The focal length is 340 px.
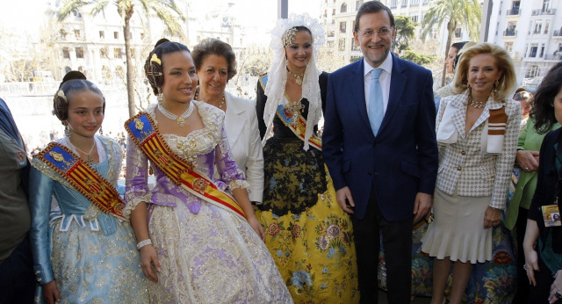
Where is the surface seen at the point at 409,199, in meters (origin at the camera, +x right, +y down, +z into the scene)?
(0.71, 0.26, 1.90)

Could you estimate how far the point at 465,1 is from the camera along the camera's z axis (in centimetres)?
1248

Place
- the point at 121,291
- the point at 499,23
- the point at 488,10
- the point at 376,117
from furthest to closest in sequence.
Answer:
the point at 499,23 → the point at 488,10 → the point at 376,117 → the point at 121,291

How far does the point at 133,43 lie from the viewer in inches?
475

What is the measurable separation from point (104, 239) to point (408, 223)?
5.10 feet

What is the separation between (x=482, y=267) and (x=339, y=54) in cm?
1471

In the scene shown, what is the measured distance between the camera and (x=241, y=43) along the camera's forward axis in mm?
12328

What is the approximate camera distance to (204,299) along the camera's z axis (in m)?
1.33

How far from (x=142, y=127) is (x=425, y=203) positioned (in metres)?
1.52

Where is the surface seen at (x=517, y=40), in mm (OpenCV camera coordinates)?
(11985, -5626, 17422)

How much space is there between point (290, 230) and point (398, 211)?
0.62 m

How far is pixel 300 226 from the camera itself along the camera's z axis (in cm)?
202

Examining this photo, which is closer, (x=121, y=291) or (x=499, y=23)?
(x=121, y=291)

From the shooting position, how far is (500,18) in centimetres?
1750

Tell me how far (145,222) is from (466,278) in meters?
1.94

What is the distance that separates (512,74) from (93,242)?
2329 mm

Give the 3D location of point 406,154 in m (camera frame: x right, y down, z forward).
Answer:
(0.68, 0.01, 1.86)

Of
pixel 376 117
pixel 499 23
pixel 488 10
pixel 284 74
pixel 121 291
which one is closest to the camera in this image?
pixel 121 291

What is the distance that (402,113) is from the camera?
5.92 ft

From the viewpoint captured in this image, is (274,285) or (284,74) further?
(284,74)

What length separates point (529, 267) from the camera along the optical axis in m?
1.75

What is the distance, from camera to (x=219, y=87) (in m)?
2.04
